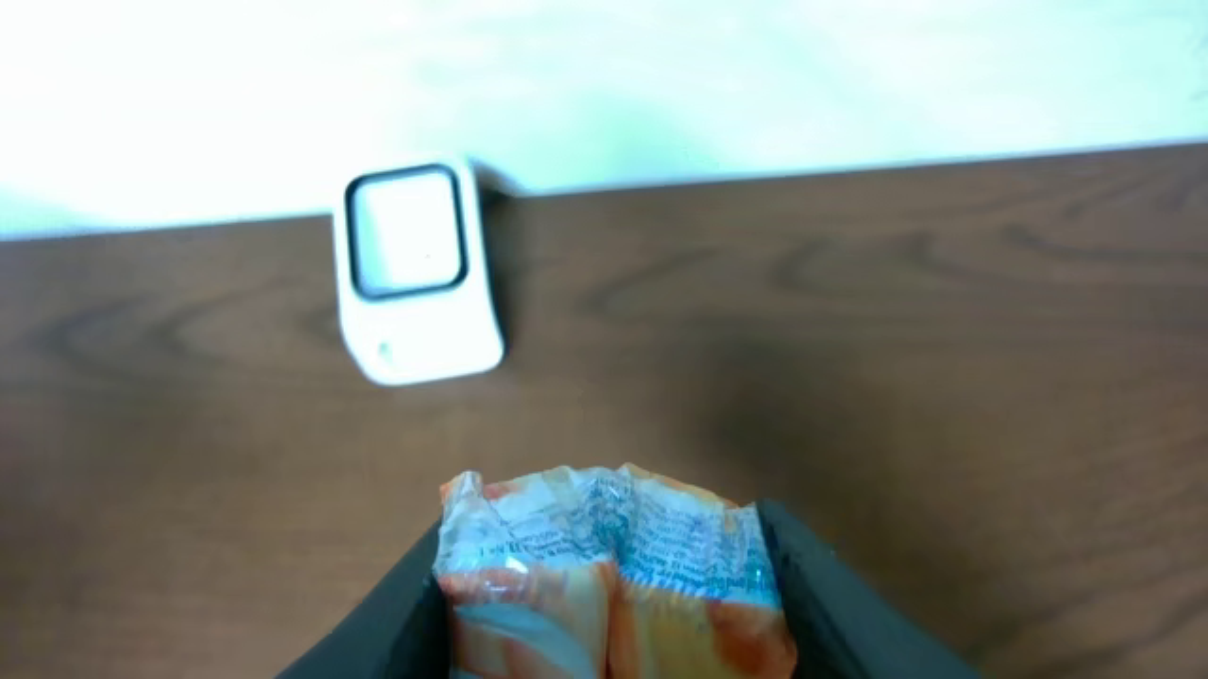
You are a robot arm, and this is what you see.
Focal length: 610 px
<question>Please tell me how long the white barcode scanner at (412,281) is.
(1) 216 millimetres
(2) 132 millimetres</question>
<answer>(2) 132 millimetres</answer>
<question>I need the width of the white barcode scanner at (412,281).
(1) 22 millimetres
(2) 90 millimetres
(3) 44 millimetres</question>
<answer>(2) 90 millimetres</answer>
